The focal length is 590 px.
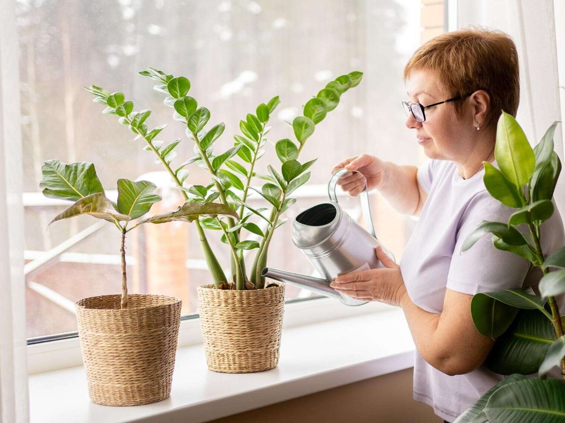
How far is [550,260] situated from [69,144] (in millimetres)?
1033

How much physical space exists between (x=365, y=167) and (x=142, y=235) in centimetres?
57

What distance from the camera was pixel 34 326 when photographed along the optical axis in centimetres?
130

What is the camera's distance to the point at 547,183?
32.0 inches

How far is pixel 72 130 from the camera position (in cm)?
135

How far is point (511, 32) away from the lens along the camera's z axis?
1.39 m

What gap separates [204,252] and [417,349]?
493 mm

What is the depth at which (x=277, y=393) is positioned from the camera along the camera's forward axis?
1.15m

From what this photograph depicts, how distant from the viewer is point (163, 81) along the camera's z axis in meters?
1.10

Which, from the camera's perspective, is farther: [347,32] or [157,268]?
[347,32]

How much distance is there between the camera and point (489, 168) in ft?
2.62

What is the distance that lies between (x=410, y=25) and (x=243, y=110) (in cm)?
70

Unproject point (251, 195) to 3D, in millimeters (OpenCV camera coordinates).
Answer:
(-83, -43, 1573)

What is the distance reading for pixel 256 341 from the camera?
1.21 meters

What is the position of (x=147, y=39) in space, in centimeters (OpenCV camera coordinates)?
(-33, -42, 145)

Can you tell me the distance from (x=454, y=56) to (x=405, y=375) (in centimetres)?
78

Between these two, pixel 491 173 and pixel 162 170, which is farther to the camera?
pixel 162 170

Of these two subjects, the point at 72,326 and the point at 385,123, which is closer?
the point at 72,326

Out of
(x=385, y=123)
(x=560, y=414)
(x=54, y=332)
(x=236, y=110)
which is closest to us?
(x=560, y=414)

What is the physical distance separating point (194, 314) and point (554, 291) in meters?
1.05

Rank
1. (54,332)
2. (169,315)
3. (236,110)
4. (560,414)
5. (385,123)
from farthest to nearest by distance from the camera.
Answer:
1. (385,123)
2. (236,110)
3. (54,332)
4. (169,315)
5. (560,414)

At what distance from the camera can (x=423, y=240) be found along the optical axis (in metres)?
1.18

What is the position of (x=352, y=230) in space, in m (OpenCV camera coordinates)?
(0.13, 0.04, 1.13)
